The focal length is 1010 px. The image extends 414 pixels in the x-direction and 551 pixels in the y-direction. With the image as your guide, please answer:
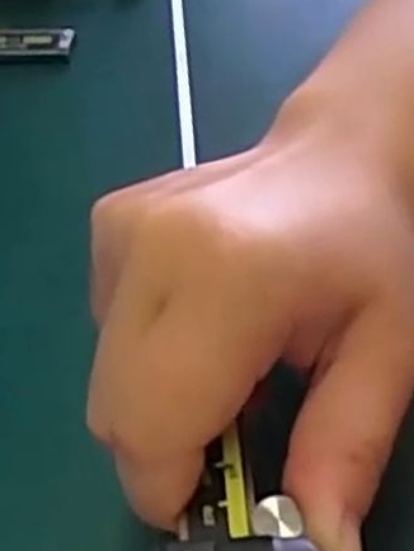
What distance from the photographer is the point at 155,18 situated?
1.399ft

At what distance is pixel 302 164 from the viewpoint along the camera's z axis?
25.1 centimetres

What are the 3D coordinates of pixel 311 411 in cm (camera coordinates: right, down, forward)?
(2.2, 2.9, 22.1)

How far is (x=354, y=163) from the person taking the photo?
251 mm

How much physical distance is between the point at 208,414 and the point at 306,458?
2.4 cm

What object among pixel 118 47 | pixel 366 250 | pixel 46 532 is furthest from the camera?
pixel 118 47

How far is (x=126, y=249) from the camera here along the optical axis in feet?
0.736

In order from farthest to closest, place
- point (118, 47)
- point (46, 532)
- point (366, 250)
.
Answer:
1. point (118, 47)
2. point (46, 532)
3. point (366, 250)

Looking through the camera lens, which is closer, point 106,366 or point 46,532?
point 106,366

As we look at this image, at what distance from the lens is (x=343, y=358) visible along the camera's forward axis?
0.733 feet

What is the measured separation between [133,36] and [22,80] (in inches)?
2.08

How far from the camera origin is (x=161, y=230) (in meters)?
0.217

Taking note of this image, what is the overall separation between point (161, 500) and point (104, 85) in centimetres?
23.5

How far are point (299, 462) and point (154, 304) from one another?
4.5cm

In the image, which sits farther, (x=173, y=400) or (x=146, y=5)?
(x=146, y=5)

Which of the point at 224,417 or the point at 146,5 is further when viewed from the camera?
the point at 146,5

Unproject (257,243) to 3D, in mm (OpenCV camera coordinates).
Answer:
(10, -7, 211)

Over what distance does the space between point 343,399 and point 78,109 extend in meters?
0.227

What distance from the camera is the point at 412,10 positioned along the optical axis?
30.3 centimetres

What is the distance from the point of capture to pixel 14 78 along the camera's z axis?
1.305 ft

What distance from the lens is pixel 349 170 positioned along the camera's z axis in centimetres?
24.8

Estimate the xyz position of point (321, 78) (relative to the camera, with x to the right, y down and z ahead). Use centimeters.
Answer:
(3.2, -5.6, 28.6)

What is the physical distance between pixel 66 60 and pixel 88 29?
2.5cm
